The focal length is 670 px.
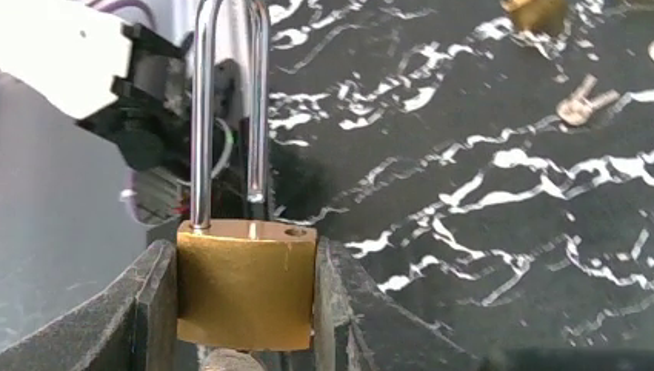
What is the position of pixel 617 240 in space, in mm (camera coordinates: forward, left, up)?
(397, -167, -32)

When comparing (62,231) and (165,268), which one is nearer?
(165,268)

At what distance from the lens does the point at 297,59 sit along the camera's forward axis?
23.11 inches

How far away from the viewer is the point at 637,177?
405 millimetres

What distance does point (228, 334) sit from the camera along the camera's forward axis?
14.5 cm

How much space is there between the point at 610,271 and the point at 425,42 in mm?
224

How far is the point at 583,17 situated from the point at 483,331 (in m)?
0.22

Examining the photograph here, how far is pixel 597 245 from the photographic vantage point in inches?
15.78

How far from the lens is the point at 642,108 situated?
41.9cm

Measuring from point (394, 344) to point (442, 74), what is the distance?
1.432 feet

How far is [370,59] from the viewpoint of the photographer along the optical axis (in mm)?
546

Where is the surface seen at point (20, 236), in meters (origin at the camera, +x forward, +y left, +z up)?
(0.702, 0.332, -0.055)

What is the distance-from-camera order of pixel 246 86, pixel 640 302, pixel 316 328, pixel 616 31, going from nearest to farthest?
pixel 316 328
pixel 640 302
pixel 616 31
pixel 246 86

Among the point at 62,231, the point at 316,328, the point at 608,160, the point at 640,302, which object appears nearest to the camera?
the point at 316,328

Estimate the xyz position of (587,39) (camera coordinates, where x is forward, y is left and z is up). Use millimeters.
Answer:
(456, -173, 98)

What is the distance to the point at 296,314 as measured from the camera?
5.72 inches

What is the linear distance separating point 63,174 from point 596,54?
53.0cm

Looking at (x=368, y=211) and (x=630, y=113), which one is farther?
(x=368, y=211)

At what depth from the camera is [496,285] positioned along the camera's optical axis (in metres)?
0.42

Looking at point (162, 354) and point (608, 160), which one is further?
point (608, 160)

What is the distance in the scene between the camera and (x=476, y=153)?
0.46 meters

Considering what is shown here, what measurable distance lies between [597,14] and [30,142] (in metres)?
0.61

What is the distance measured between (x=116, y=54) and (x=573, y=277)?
13.05 inches
